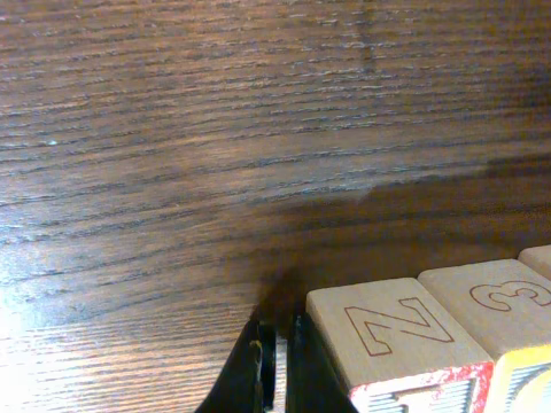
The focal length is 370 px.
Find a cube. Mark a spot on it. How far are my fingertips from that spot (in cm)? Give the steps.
Where the fingertips would meet: at (262, 338), depth ≈ 9.5 cm
Cube: at (412, 365), depth ≈ 7.2 cm
Ahead = object depth - fingertip depth = 7.2 - 9.5 = -2.3 cm
Right of the fingertips ≈ 2.9 cm
Down from the fingertips ≈ -0.3 cm
Straight-line distance = sqrt(ahead^2 + right^2 + down^2) = sqrt((-2.3)^2 + 2.9^2 + (-0.3)^2) = 3.7 cm
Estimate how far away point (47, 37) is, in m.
0.065
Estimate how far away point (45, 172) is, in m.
0.073
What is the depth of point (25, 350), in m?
0.088
